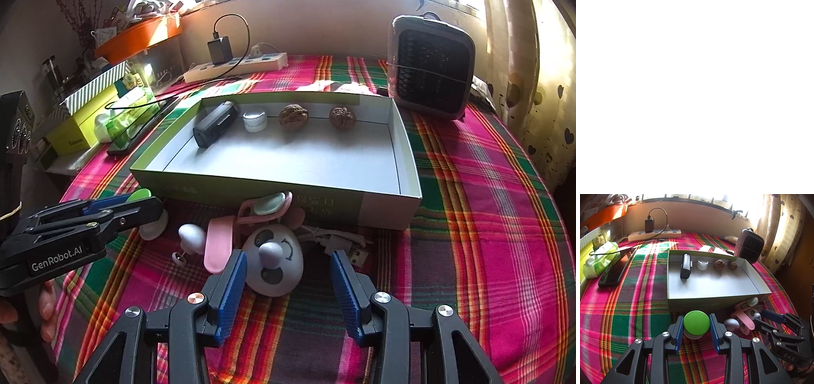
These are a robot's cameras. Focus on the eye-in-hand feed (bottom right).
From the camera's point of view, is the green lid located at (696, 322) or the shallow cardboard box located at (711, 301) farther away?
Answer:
The shallow cardboard box.
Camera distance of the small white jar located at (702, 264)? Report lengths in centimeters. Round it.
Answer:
Approx. 22 centimeters.
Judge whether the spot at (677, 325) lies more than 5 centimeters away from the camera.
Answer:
Yes.
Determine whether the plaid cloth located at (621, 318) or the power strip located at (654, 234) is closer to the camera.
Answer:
The plaid cloth.
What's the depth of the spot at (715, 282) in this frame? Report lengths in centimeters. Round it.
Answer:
Approx. 21 centimeters.
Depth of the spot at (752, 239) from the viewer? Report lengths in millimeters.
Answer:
Approx. 260 millimeters.
